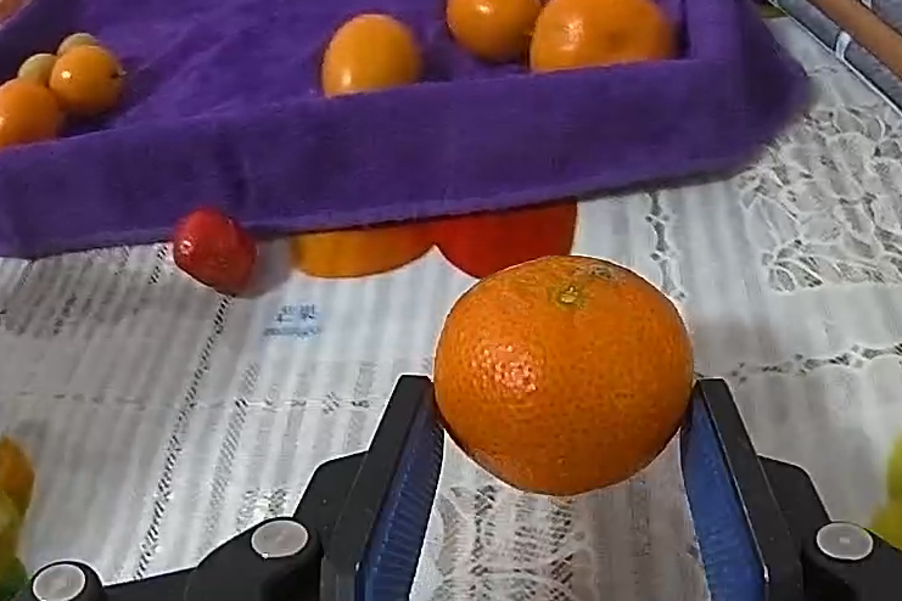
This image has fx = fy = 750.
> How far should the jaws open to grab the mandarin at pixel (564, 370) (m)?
Close to 0.039 meters.
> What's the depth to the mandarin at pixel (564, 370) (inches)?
Its depth is about 4.0 inches.
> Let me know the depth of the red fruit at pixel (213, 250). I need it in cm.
Around 18.5 centimeters.
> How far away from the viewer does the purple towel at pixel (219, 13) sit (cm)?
That's 32.9 centimeters.
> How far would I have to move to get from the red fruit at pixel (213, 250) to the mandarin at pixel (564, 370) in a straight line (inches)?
Straight line: 4.9 inches.
